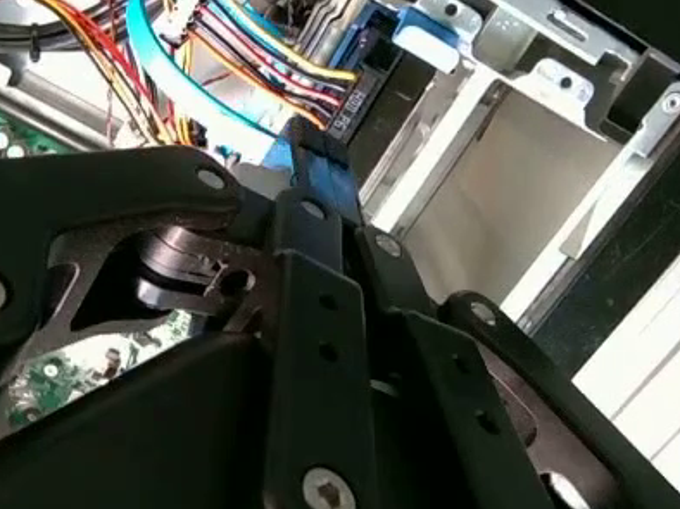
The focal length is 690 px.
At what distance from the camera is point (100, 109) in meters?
0.33

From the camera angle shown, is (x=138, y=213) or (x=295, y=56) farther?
(x=295, y=56)

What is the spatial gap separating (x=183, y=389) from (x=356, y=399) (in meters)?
0.02

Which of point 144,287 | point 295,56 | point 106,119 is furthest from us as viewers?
point 106,119

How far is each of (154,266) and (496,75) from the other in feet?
0.37

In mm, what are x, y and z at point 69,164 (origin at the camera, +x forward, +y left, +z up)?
(92, 38, 13)

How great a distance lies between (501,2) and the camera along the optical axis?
0.16 m

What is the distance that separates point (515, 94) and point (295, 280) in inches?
9.50

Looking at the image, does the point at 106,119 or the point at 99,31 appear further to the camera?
the point at 106,119

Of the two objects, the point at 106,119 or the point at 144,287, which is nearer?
the point at 144,287

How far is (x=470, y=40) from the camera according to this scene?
0.18 meters

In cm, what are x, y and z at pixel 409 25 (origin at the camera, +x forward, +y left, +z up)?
(16.7, -1.7, 5.6)

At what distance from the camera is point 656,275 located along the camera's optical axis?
0.19m

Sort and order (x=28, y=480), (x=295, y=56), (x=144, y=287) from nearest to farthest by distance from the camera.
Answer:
1. (x=28, y=480)
2. (x=144, y=287)
3. (x=295, y=56)

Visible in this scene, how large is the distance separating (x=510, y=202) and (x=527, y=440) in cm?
16.7

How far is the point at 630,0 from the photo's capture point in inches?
6.23

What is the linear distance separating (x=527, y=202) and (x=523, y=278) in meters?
0.07

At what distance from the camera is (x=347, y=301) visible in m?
0.10

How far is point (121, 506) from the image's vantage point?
0.06 meters

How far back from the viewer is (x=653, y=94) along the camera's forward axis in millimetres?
174

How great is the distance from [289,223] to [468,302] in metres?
0.04

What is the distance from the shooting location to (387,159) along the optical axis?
0.19 meters

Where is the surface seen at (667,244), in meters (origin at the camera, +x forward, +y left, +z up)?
(0.184, -0.083, 0.003)
